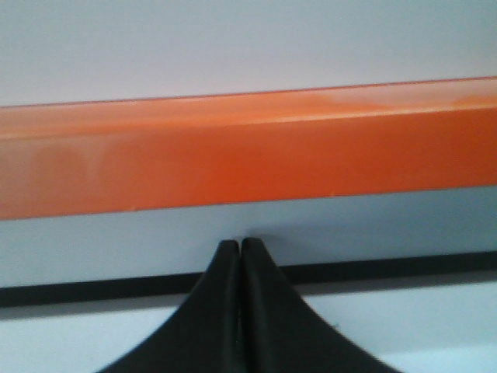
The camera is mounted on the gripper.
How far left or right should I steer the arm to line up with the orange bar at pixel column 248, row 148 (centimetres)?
Right 0.2 centimeters.
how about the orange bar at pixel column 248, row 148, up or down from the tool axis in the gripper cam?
Up.
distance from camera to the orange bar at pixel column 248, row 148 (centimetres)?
9.7 centimeters.
